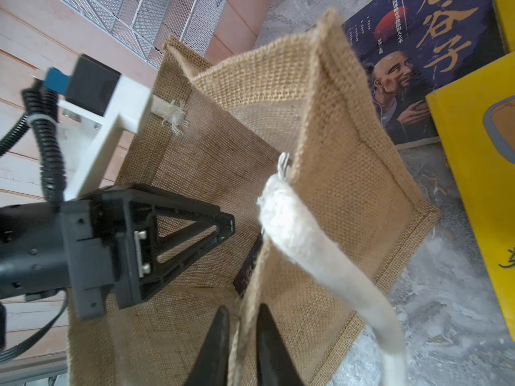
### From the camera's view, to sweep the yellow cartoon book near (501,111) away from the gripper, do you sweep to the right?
yes

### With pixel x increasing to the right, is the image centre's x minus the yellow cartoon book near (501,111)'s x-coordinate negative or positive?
negative

